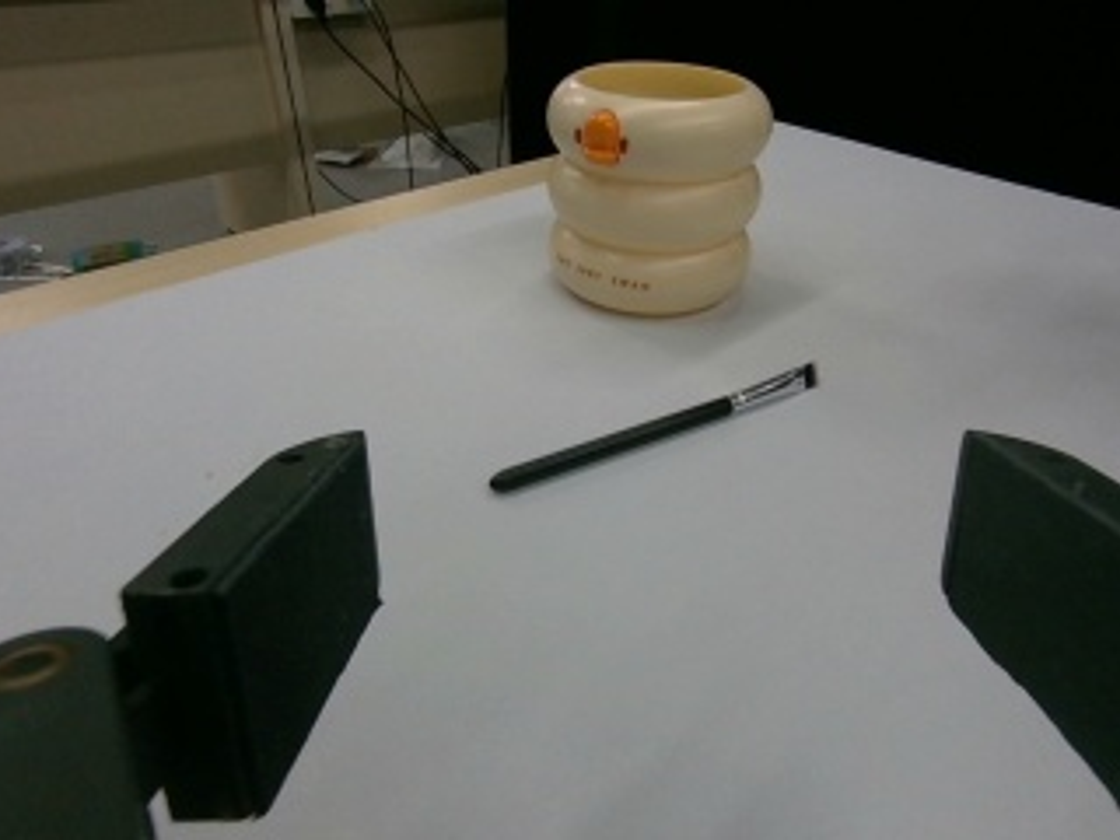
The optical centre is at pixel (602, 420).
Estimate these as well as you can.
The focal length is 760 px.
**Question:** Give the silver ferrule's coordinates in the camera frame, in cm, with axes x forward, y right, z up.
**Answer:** (32.5, 8.0, 1.6)

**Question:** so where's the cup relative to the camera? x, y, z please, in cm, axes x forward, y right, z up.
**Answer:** (31.4, 2.4, 12.3)

